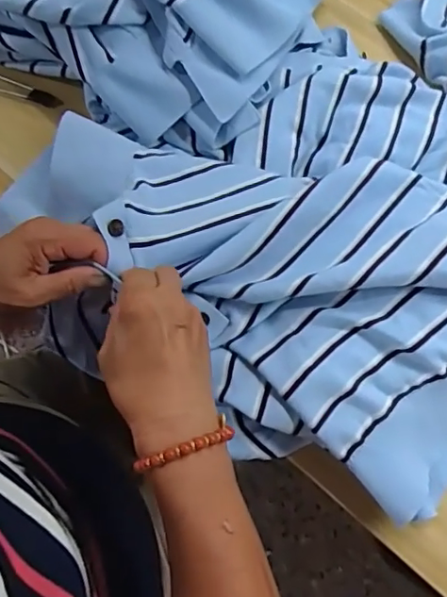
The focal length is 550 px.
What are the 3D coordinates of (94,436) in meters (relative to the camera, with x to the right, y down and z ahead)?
(-0.123, 0.131, 0.531)

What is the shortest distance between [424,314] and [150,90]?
0.31 metres

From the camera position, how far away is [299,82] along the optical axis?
50.7cm

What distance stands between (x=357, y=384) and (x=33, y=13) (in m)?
0.43

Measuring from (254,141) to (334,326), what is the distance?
0.19 m

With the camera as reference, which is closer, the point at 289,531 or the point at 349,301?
the point at 349,301

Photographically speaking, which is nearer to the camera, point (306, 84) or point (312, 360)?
point (312, 360)

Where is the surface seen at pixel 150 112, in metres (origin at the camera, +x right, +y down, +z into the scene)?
(-0.069, -0.175, 0.509)

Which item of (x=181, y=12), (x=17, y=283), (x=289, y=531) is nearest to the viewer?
(x=17, y=283)

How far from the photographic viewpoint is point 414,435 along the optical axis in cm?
43.2

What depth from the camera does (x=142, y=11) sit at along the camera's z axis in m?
0.48

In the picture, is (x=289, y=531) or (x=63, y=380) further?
(x=289, y=531)

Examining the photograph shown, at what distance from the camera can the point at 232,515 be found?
332mm

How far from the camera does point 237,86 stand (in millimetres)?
497

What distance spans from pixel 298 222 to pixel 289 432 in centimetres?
16.7

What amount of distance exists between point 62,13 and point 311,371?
0.38 metres

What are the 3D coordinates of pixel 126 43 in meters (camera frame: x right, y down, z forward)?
(-0.089, -0.234, 0.494)

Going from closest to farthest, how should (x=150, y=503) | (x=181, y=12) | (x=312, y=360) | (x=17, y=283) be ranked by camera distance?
(x=17, y=283)
(x=312, y=360)
(x=181, y=12)
(x=150, y=503)

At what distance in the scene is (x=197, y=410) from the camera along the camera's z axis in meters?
0.34

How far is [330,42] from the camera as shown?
548 millimetres

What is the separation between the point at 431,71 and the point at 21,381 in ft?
1.71

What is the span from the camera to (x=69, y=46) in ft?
1.63

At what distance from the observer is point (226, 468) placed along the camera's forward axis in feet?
1.12
